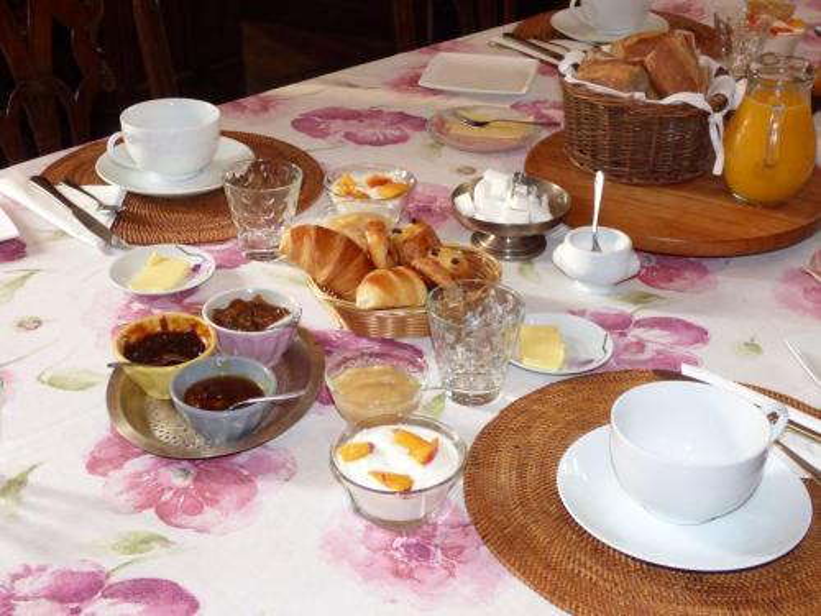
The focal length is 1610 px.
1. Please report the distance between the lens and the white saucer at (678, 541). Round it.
about 1.2 m
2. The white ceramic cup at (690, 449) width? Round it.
about 0.1 m
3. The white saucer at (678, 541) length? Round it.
about 0.2 m
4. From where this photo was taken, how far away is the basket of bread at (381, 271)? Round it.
about 1.4 m
